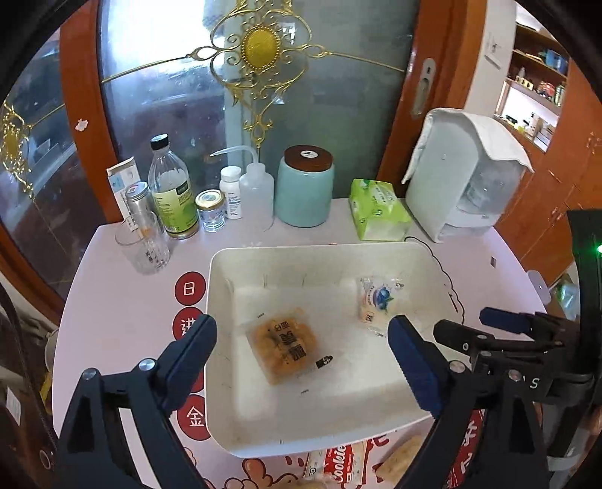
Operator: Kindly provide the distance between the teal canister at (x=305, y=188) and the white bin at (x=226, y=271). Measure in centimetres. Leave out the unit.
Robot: 19.2
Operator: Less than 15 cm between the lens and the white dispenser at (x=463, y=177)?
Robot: No.
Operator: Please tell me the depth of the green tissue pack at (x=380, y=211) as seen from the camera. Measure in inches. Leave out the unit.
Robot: 16.1
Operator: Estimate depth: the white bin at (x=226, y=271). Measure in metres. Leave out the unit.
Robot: 0.314
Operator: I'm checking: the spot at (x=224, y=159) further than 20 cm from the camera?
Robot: Yes.
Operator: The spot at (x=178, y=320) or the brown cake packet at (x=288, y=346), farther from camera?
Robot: spot at (x=178, y=320)
